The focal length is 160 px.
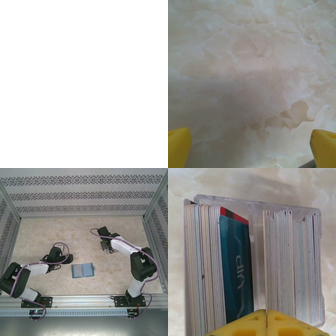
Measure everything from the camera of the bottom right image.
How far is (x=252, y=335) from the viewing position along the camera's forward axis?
7.0 centimetres

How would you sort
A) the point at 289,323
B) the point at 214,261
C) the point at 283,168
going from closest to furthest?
1. the point at 289,323
2. the point at 214,261
3. the point at 283,168

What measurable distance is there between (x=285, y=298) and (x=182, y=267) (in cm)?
9.9

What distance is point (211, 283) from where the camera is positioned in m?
0.090

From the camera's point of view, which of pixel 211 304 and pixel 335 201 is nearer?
pixel 211 304

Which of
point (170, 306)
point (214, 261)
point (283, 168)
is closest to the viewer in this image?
point (214, 261)

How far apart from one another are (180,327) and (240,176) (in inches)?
6.17

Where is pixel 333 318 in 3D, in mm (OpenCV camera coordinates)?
(102, 84, 191)

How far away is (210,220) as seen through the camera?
0.301ft

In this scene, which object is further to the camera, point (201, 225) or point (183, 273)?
point (183, 273)

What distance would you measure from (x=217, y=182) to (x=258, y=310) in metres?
0.130

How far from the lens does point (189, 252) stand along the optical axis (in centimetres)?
8.8

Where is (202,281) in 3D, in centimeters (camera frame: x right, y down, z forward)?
(-2.6, 1.6, 8.8)

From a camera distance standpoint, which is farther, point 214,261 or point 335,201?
point 335,201

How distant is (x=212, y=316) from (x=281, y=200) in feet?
0.454

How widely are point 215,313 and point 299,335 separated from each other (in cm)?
4.6

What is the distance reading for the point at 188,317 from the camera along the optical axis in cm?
8.7

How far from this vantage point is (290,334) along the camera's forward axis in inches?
2.71

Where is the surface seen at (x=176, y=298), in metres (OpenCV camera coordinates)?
(-0.068, 0.043, 0.152)

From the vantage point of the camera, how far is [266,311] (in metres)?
0.085

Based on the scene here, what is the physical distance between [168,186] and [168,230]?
4.0 cm

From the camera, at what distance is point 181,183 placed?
155mm

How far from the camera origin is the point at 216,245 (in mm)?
92
